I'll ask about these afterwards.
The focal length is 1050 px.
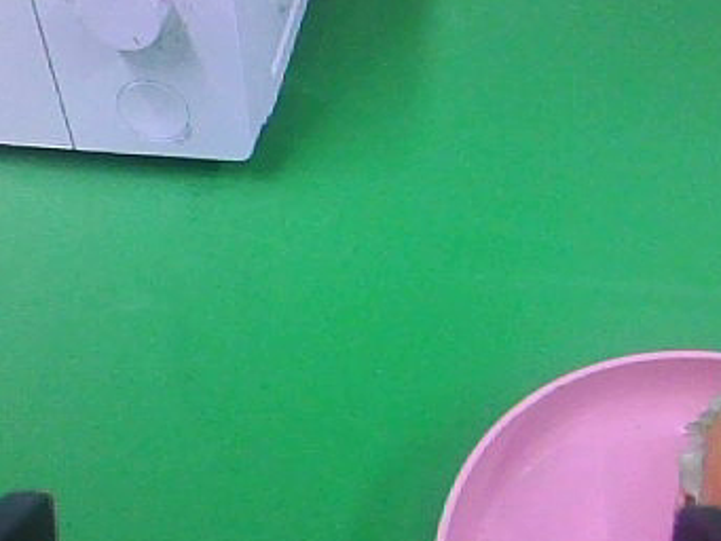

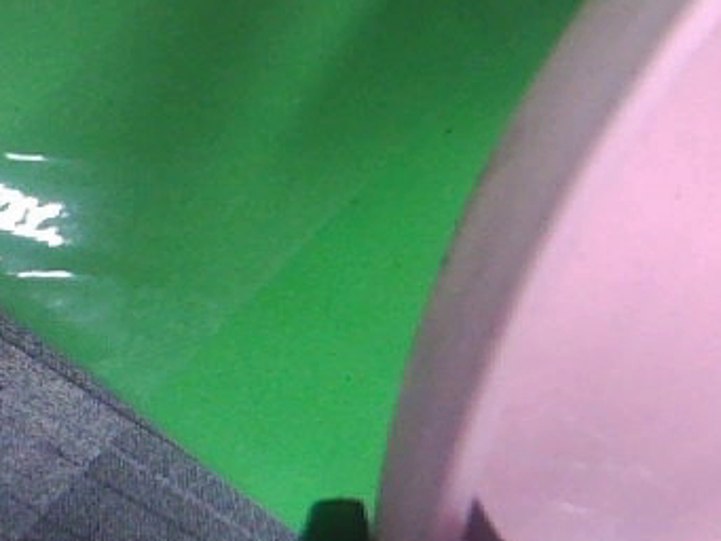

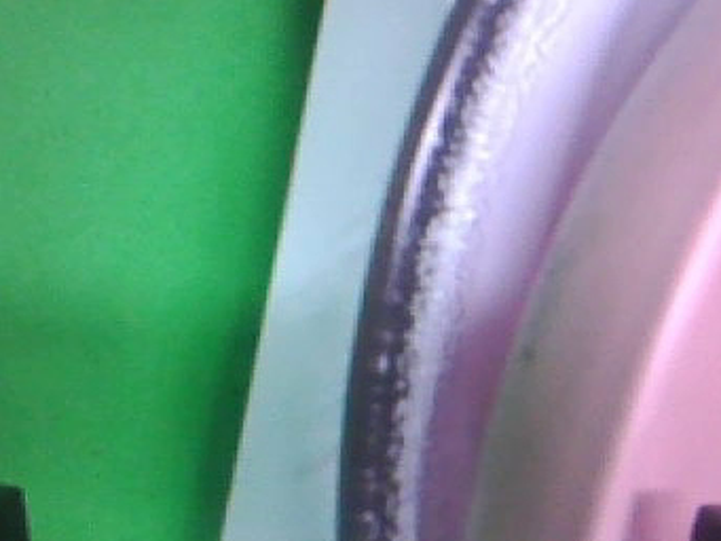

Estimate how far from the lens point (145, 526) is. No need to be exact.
0.15 meters.
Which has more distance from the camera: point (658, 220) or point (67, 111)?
Point (67, 111).
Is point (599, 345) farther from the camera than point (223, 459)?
No.
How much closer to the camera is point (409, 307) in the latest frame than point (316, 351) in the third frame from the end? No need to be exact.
0.35 meters.
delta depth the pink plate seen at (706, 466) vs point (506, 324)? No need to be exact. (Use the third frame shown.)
0.03 meters.
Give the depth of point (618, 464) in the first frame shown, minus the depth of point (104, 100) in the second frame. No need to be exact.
0.23 meters.
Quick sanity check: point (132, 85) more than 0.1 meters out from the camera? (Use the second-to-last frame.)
Yes.
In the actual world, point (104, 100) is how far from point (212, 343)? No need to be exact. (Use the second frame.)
0.06 meters.
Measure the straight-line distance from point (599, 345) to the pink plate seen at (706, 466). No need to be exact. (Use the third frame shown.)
0.06 meters.
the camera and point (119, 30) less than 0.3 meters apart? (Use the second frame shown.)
Yes.
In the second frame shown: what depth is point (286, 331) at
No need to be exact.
0.22 meters.
